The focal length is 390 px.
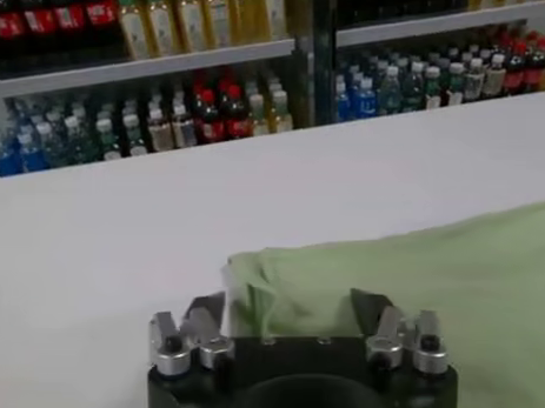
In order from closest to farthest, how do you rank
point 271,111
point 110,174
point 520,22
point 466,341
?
point 466,341, point 110,174, point 271,111, point 520,22

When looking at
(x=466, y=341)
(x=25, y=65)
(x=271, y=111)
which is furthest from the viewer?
(x=271, y=111)

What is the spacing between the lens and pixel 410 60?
1.298m

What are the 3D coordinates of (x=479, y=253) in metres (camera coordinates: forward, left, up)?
(0.261, -0.139, -0.033)

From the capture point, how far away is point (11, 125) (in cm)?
111.6

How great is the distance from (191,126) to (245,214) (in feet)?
2.807

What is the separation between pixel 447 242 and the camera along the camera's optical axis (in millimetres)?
270

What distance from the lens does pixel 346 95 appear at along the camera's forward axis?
1.176 m

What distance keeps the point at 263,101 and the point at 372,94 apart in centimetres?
33.1

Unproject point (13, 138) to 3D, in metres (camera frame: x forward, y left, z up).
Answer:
(1.072, 0.729, 0.185)

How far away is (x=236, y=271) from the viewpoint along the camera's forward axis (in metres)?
0.259

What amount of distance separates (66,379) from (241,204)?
174mm

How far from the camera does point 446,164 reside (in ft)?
1.158

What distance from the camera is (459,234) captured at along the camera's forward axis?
0.902 ft

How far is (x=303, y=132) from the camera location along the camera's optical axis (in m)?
0.418

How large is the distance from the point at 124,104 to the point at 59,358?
1101 mm

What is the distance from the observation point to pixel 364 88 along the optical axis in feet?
3.838

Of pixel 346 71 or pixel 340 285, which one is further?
pixel 346 71

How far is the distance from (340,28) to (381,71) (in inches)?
8.39

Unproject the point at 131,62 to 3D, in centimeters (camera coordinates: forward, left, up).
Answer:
(97.5, 35.7, 35.7)

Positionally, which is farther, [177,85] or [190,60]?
[177,85]

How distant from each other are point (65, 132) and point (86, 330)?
990 millimetres
